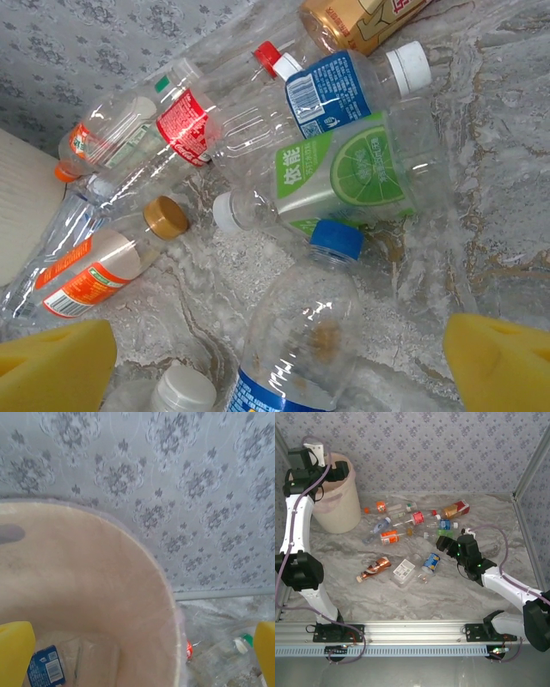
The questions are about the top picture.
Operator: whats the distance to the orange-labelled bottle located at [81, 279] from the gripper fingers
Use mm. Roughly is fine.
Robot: about 274mm
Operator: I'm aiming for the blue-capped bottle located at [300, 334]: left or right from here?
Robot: right
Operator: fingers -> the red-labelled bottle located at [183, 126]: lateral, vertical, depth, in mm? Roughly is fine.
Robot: left 83mm, up 10mm, forward 231mm
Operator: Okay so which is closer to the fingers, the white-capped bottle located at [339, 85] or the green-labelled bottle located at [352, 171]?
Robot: the green-labelled bottle
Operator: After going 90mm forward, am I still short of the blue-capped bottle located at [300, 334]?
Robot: nope
